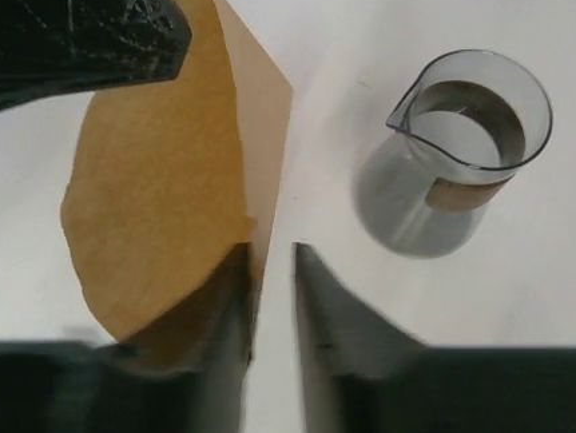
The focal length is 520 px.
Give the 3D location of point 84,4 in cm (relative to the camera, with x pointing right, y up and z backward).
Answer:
(-3.2, 3.4, -8.1)

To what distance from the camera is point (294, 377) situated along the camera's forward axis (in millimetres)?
341

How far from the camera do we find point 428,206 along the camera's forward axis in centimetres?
31.8

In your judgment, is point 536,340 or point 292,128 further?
point 292,128

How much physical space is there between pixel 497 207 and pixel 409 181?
108 mm

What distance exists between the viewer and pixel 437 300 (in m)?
0.361

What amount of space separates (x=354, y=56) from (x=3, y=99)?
383mm

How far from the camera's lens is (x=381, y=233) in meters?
0.374

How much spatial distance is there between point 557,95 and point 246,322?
1.298 feet

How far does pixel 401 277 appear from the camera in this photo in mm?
366

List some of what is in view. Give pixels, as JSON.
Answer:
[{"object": "brown paper coffee filter", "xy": [175, 182]}]

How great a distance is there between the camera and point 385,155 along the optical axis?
1.307 feet

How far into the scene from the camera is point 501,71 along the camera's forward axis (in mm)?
283

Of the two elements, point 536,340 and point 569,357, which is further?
point 536,340

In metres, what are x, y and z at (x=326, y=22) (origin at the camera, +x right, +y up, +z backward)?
(0.033, 0.167, -0.443)

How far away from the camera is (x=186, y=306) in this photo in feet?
0.321

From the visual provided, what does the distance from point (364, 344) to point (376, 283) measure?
29.0cm

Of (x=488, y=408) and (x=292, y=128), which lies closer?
(x=488, y=408)
